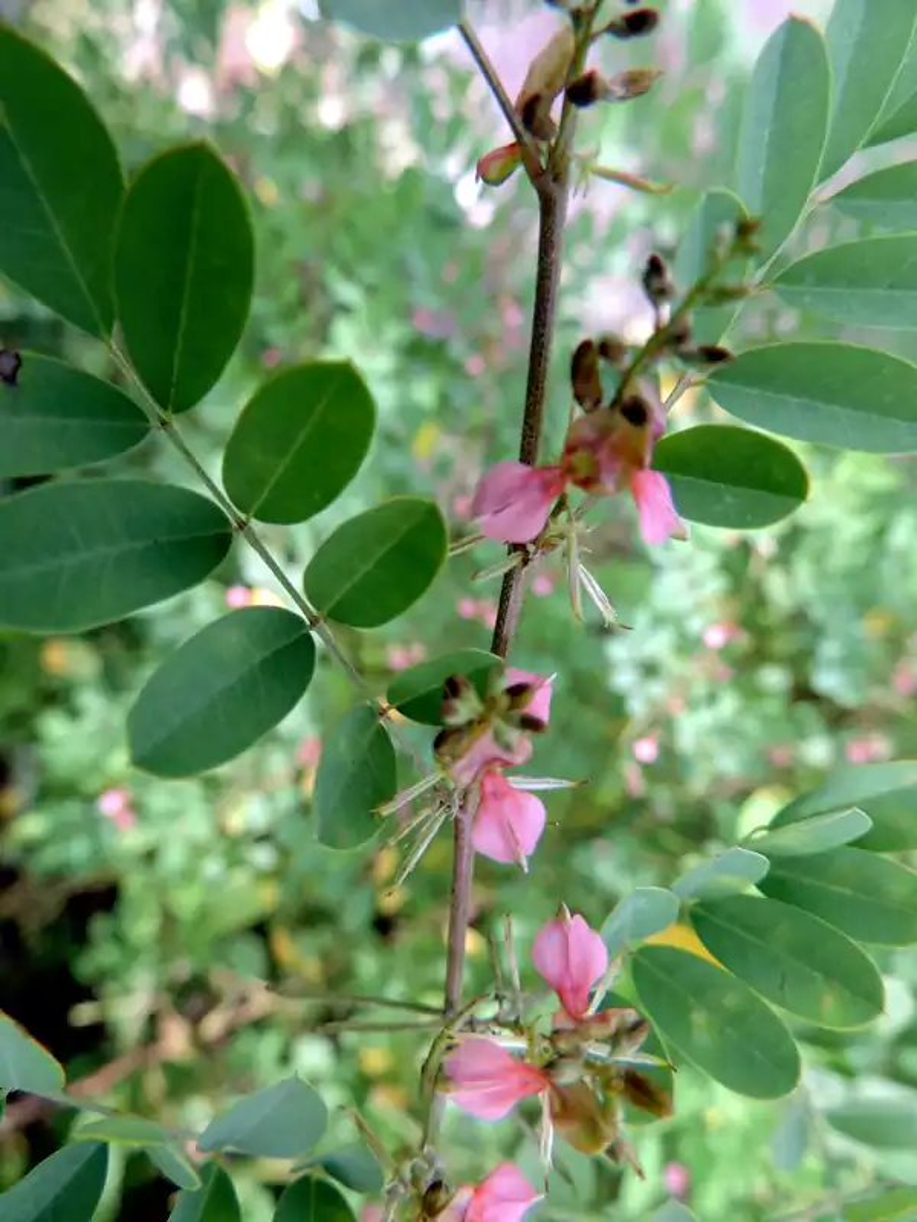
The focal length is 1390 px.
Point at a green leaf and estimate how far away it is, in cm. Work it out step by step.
Pixel: (182, 272)
Opposite edges: (179, 410), (191, 144)
Span in pixels = sqrt((191 - 179)**2 + (410 - 144)**2) = 266 px
Real span ~ 2.1 cm
Distance = focal length * real span / span in pixels = 1390 * 2.1 / 266 = 11.0 cm
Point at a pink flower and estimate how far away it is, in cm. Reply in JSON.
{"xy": [570, 961], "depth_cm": 12.7}
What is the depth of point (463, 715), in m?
0.112
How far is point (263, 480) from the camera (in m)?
0.120
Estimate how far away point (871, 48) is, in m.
0.132
